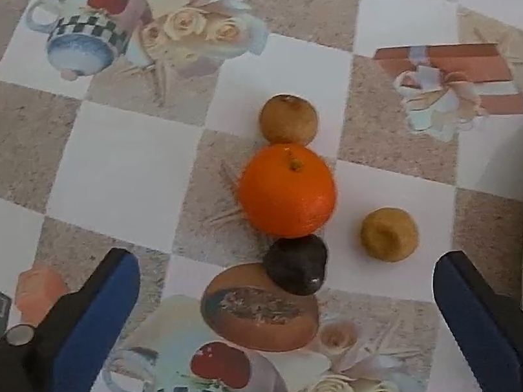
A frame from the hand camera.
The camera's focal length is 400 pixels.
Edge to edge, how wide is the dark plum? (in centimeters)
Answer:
I'd say 2.7 cm.
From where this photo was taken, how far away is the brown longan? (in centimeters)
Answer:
About 17.3 cm.
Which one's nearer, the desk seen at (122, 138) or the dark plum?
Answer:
Looks like the dark plum.
